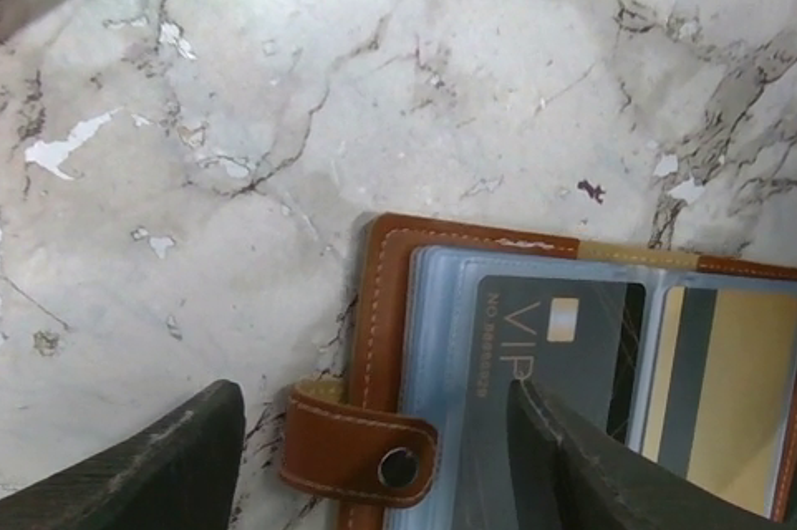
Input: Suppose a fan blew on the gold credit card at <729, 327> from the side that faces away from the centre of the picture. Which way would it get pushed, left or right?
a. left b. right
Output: a. left
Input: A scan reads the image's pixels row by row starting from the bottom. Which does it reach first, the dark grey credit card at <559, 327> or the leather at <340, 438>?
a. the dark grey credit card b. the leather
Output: b. the leather
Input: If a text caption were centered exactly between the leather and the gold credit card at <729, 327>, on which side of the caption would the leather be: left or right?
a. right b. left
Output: b. left
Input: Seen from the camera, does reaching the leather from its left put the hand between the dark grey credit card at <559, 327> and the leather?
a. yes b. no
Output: b. no
